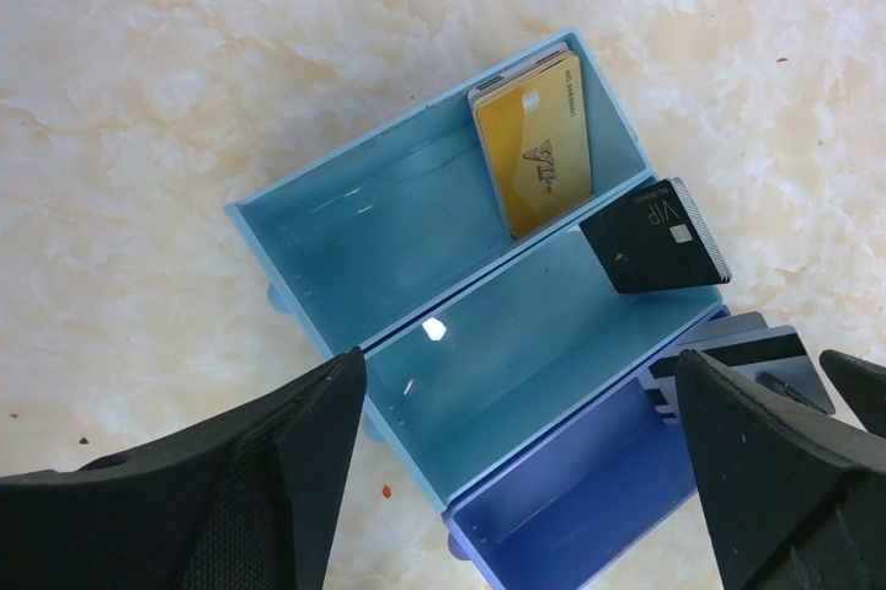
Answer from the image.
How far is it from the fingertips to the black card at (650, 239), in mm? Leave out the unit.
140
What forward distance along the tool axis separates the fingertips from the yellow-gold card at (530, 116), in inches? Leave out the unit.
6
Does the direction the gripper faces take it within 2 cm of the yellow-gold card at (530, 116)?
Yes
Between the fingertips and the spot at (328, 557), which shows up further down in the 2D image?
The spot at (328, 557)
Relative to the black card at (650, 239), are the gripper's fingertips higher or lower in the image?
Lower
